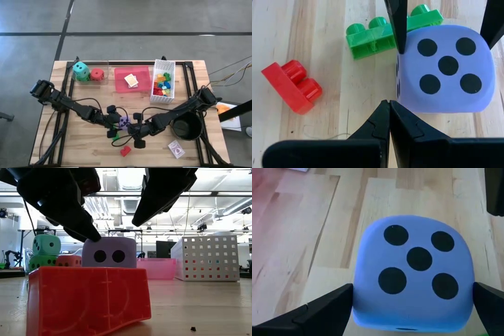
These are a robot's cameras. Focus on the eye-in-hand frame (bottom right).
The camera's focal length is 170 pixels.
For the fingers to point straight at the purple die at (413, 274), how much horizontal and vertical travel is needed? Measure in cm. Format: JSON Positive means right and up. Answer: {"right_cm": -0.1, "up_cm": 1.2}
